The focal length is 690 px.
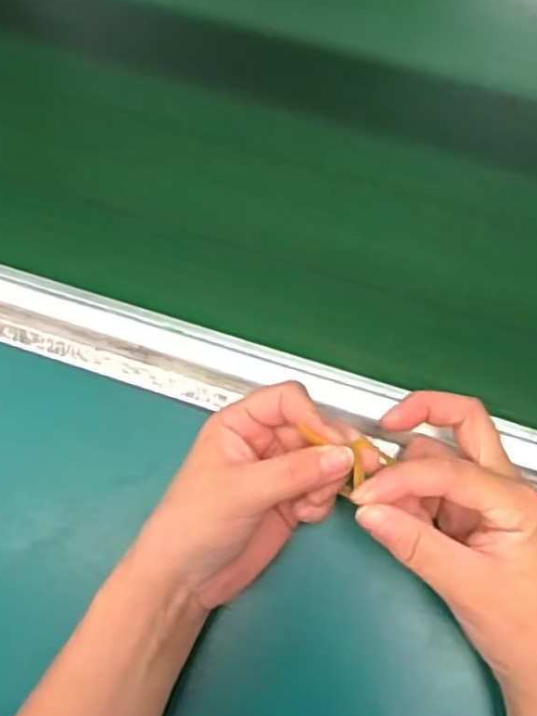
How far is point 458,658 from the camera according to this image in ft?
1.29

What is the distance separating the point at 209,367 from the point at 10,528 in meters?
0.15

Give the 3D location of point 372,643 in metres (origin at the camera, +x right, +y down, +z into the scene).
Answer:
(0.060, 0.154, 0.410)

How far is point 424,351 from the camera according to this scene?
0.44 meters

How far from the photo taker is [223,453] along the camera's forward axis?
360mm

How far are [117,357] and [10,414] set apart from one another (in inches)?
2.86

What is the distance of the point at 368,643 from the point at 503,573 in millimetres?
125

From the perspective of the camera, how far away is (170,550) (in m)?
0.34

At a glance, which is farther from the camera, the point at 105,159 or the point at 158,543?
the point at 105,159

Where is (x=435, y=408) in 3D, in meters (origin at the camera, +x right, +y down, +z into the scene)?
(0.086, 0.024, 0.352)

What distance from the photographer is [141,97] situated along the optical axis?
0.56 metres

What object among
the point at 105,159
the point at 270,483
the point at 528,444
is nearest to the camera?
the point at 270,483

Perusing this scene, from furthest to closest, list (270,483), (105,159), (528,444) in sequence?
(105,159)
(528,444)
(270,483)

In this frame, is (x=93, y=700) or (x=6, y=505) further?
(x=6, y=505)

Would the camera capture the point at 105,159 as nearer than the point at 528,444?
No

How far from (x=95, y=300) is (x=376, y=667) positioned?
273 millimetres

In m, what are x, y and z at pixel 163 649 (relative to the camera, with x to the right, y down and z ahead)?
(-0.048, 0.136, 0.365)

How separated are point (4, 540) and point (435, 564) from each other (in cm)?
25.7

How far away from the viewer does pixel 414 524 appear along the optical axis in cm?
31.5

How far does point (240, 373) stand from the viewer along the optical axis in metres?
0.43

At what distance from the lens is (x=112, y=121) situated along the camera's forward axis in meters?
0.55

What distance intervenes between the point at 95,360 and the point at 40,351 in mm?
38

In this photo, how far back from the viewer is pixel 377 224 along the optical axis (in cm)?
46.4
